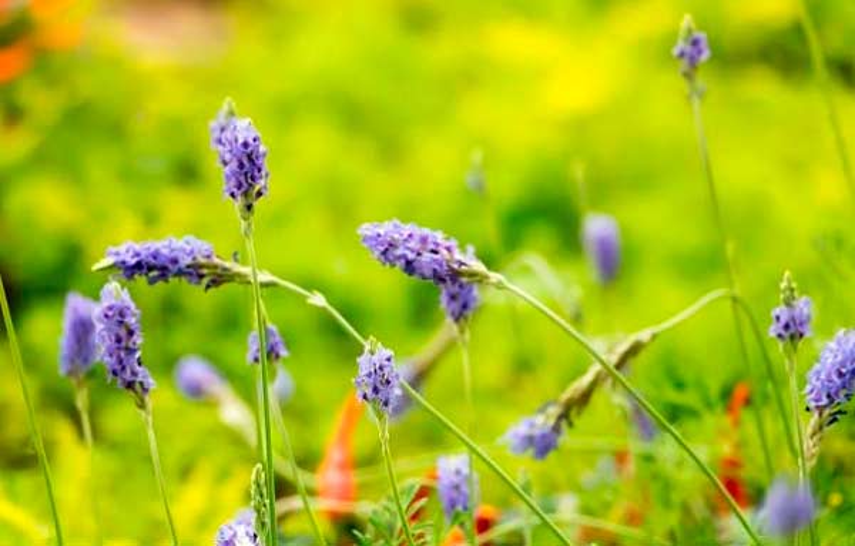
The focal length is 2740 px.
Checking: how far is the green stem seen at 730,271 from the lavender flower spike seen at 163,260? 30.2 cm
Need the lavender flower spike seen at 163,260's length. 4.0 cm
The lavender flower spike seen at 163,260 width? 1.5 cm
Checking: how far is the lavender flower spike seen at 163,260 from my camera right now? 94.1 cm
